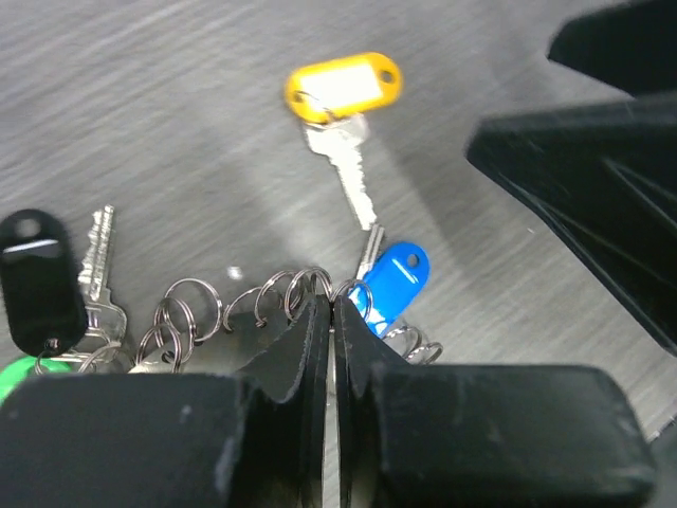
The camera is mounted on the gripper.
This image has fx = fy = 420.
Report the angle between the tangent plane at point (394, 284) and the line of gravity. 87 degrees.
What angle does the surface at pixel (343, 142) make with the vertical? 87 degrees.
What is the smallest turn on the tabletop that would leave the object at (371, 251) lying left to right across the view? 67 degrees.
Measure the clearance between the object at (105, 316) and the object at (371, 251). 8 centimetres.
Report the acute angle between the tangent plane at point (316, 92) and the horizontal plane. 2 degrees.
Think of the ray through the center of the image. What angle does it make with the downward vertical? 16 degrees.
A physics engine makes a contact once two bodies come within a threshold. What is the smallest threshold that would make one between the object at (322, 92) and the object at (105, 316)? 7 centimetres.
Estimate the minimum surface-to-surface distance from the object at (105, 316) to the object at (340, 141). 7 centimetres.
